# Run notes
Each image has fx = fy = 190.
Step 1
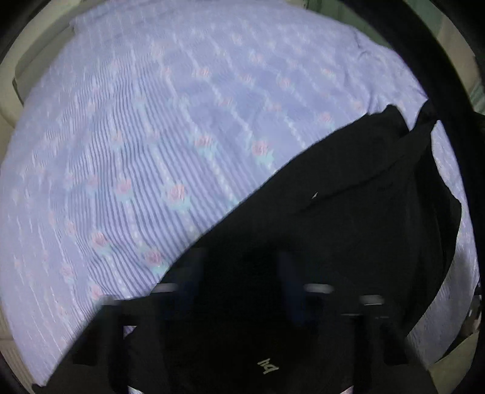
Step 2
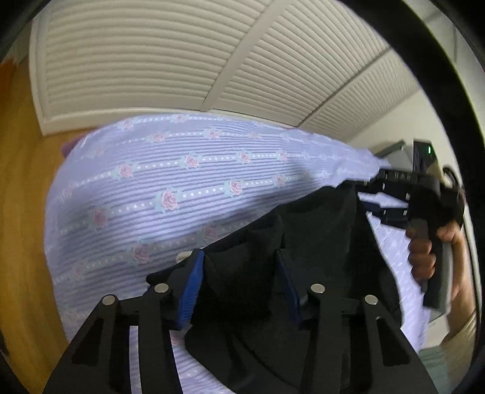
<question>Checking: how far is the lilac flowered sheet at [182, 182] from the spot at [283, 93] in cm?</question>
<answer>About 113.0 cm.</answer>
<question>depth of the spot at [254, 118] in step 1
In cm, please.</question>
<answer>About 19.6 cm.</answer>
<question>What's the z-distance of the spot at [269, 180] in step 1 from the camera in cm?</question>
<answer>About 17.0 cm.</answer>
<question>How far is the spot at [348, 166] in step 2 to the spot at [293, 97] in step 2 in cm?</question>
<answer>About 81.8 cm.</answer>
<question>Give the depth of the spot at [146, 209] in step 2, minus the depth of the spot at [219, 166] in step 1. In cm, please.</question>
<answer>5.1 cm.</answer>
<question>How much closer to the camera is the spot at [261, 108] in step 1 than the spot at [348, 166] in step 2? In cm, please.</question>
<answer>37.0 cm.</answer>
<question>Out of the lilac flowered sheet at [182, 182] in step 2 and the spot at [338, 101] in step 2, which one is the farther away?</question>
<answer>The spot at [338, 101] in step 2.</answer>
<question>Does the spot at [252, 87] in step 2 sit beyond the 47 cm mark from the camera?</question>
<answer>Yes.</answer>
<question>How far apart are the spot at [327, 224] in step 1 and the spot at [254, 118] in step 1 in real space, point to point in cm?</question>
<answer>About 14.1 cm.</answer>
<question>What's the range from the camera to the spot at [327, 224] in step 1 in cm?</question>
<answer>About 15.8 cm.</answer>
